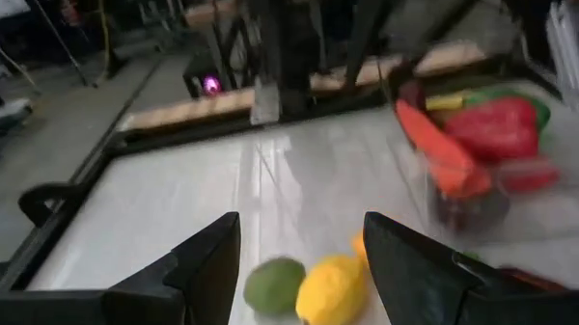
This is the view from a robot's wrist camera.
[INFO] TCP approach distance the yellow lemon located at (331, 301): 9.3 cm.
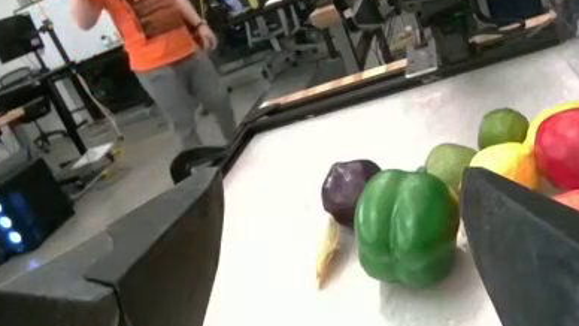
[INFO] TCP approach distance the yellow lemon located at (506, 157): 24.5 cm.
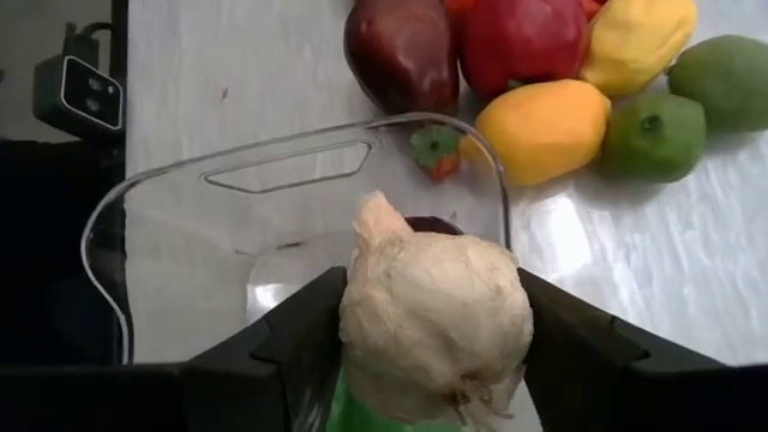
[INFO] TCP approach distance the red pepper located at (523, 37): 12.1 cm.
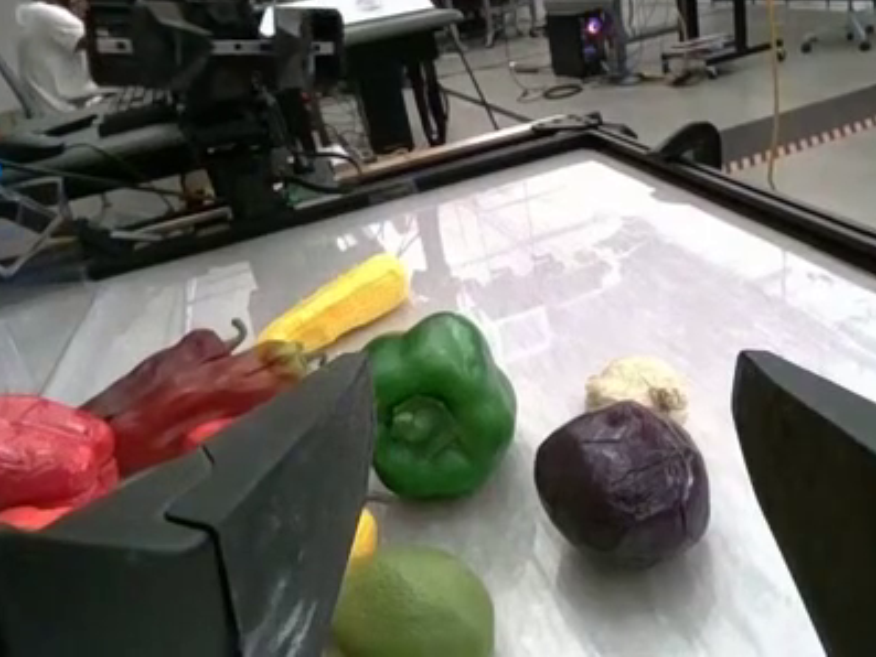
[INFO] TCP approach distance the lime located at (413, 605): 9.1 cm.
